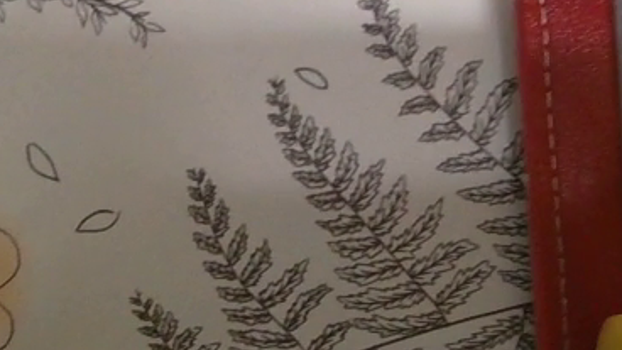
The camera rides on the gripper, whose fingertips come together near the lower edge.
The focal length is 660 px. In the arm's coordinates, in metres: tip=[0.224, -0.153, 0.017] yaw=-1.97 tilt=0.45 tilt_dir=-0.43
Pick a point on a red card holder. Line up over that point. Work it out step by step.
Red card holder: at (568, 73)
Where the gripper would land: (318, 327)
Offset right in the picture ≈ 0.036 m
Offset up in the picture ≈ 0.038 m
Picture right, in the arm's axes = (cos(yaw), sin(yaw)) = (cos(-1.97), sin(-1.97)) = (-0.389, -0.921)
Picture up, in the arm's axes = (-sin(yaw), cos(yaw)) = (0.921, -0.389)
Move = offset right × picture right + offset up × picture up = 0.036 × (-0.389, -0.921) + 0.038 × (0.921, -0.389) = (0.021, -0.048) m
New position = tip + move = (0.224, -0.153) + (0.021, -0.048) = (0.245, -0.201) m
Distance to move = √(0.021² + (-0.048)²) = 0.052 m
Lined up before moving (within 0.02 m)? 0.052 ≥ 0.02, so no
